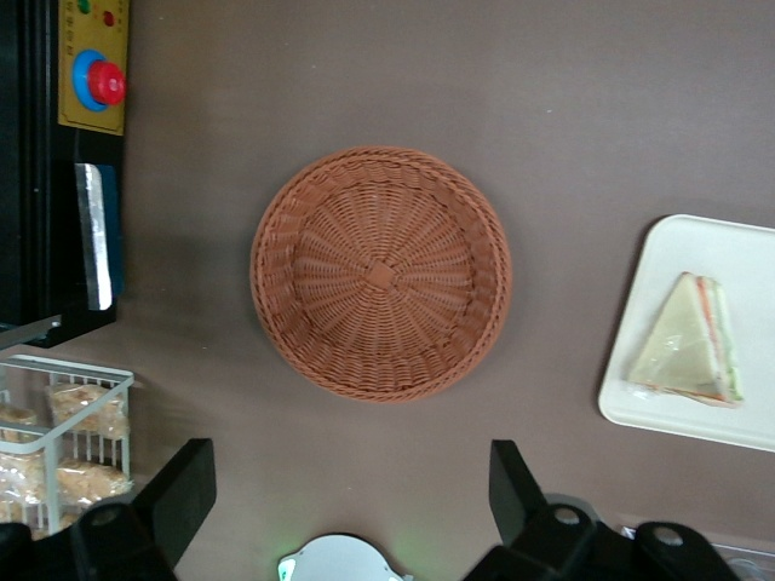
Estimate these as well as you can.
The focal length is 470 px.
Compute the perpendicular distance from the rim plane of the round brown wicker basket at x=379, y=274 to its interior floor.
1.8 inches
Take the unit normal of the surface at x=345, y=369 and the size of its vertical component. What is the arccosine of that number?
48°
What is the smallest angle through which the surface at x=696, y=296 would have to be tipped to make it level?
6°
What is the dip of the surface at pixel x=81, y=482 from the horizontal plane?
3°
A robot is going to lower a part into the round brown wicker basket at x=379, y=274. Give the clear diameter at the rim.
10.8 inches
